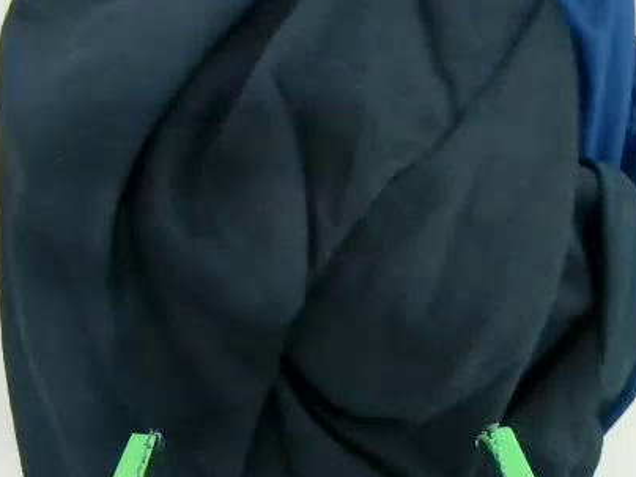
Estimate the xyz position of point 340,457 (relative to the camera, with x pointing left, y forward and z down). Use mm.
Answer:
(-7, 171, 69)

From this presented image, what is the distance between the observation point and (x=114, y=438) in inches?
6.25

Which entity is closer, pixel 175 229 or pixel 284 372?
pixel 175 229

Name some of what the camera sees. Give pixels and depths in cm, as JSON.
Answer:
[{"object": "black garment", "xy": [325, 216], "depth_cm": 13.7}]

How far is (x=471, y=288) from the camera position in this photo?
0.488ft

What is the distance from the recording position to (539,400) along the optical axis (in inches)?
7.34

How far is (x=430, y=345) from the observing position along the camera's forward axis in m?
0.153

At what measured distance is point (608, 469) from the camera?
24.8 cm

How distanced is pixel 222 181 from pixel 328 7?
5.1 cm

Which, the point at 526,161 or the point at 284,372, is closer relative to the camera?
the point at 526,161

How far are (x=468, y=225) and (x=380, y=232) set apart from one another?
0.077 ft

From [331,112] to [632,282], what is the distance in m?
0.118

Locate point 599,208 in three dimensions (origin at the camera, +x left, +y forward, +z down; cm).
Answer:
(-9.1, 17.0, -1.1)

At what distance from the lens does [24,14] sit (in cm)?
15.4

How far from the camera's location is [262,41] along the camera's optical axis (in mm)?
136

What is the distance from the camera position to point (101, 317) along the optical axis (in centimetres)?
14.8

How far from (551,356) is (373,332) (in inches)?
2.86
